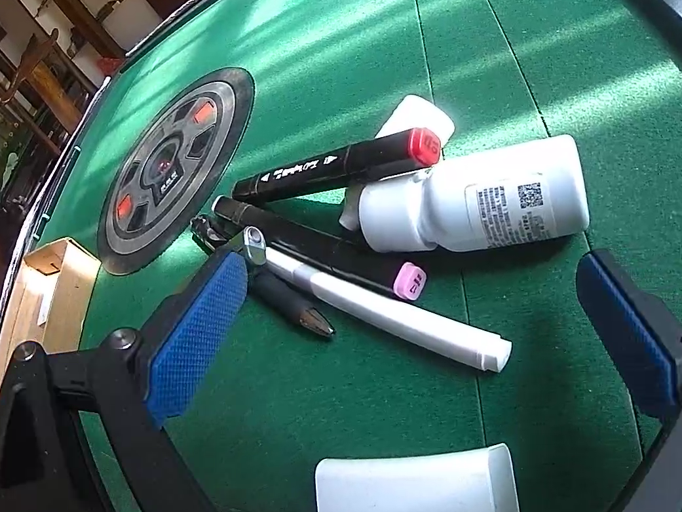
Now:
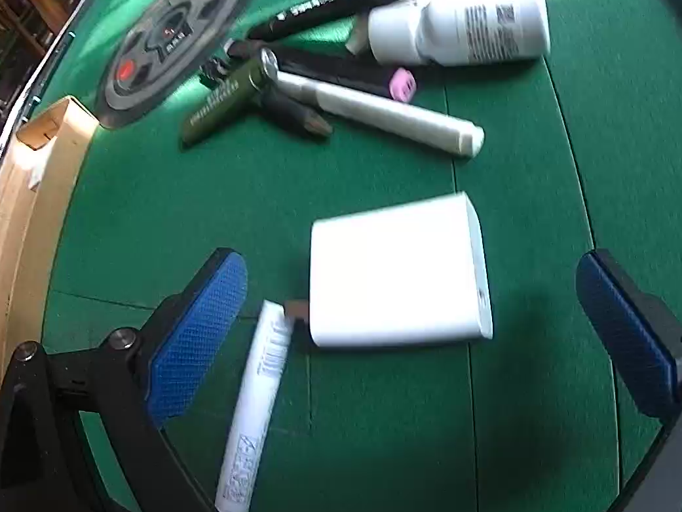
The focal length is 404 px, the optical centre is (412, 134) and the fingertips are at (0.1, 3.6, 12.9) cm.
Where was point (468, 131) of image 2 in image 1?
[490, 350]
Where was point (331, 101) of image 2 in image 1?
[328, 296]
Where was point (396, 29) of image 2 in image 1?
[393, 217]
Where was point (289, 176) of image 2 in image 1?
[290, 376]
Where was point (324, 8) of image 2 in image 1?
[310, 176]
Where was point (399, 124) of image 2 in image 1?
[408, 334]
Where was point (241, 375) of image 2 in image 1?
out of view
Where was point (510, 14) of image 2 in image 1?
[536, 195]
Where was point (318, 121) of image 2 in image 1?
[314, 318]
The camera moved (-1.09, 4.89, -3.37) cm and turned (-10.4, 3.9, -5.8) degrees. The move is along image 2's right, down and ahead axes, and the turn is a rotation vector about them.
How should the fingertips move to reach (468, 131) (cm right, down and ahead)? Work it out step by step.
In image 1: (490, 350)
Lens distortion: too large to triangulate
Estimated depth ≈ 15.6 cm
Right of the camera = (x - centre x) × depth / focal length = (468 - 412) × 15.6 / 404 = 2.2 cm
Down from the camera = (y - centre y) × depth / focal length = (131 - 134) × 15.6 / 404 = -0.1 cm
Offset = (right, down, depth) - fingertips = (2.2, -0.1, 15.6) - (0.1, 3.6, 12.9) = (2.1, -3.7, 2.7) cm
If I closed now, would that point be between the fingertips? no
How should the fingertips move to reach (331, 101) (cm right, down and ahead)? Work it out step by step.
In image 1: (328, 296)
Lens distortion: too large to triangulate
Estimated depth ≈ 19.0 cm
Right of the camera = (x - centre x) × depth / focal length = (331 - 412) × 19.0 / 404 = -3.8 cm
Down from the camera = (y - centre y) × depth / focal length = (101 - 134) × 19.0 / 404 = -1.6 cm
Offset = (right, down, depth) - fingertips = (-3.8, -1.6, 19.0) - (0.1, 3.6, 12.9) = (-3.9, -5.2, 6.1) cm
If I closed now, would that point be between the fingertips? no
